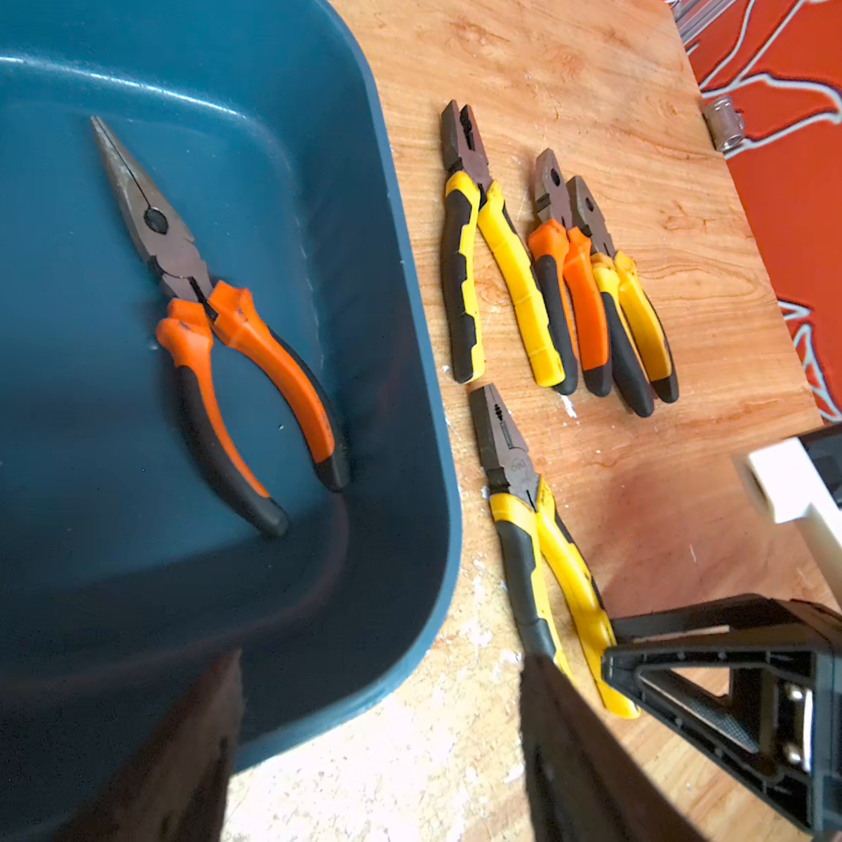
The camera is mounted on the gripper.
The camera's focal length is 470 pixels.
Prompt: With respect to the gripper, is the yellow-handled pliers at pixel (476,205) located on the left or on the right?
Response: right

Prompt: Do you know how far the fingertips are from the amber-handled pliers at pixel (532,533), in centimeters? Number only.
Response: 16.4

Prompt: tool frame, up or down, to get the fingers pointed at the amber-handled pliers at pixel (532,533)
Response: down

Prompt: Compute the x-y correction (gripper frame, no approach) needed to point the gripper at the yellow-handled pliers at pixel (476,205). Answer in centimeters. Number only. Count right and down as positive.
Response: [6.3, -6.3]

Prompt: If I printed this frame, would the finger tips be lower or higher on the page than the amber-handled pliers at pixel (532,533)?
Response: lower

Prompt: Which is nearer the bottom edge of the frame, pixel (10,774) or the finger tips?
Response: pixel (10,774)

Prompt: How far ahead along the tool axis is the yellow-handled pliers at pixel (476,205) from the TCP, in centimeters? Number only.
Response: 24.0

